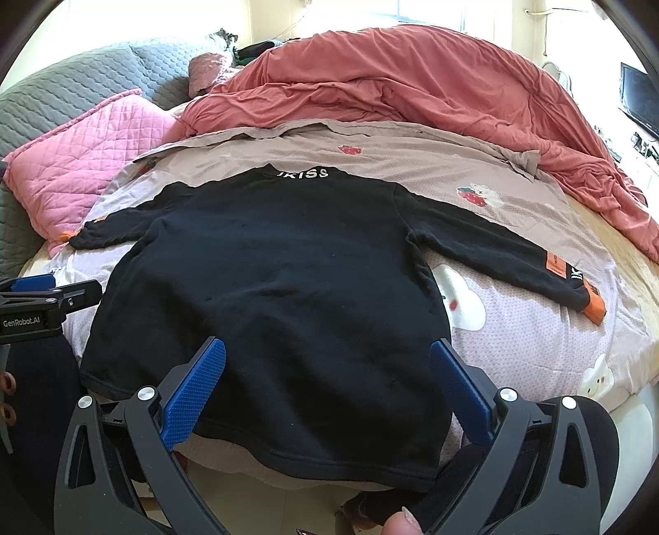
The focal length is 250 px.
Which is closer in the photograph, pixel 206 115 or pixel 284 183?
pixel 284 183

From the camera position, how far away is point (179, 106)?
0.758 metres

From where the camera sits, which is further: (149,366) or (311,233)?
(311,233)

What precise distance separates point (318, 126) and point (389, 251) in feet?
1.619

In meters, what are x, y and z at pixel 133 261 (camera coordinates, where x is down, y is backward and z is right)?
(-0.012, -0.268, -0.262)

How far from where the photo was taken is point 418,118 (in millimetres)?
609

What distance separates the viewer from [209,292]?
9.34 inches

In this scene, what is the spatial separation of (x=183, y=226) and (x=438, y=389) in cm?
38.9

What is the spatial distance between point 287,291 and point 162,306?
142 millimetres

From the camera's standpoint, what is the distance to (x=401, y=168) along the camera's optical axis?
0.471m

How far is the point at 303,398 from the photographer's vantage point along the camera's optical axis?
184 mm

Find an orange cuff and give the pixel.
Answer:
[593,311]

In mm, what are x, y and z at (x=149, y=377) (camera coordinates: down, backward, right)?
(105, -184, -173)

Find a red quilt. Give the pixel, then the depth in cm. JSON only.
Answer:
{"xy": [412, 87], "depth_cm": 57.6}

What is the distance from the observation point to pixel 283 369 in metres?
0.196

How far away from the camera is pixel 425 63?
53.4cm

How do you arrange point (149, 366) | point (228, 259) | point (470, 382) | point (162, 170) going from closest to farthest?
point (470, 382) < point (149, 366) < point (228, 259) < point (162, 170)

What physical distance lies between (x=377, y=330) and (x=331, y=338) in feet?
0.139

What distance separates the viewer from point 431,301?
23.9 centimetres
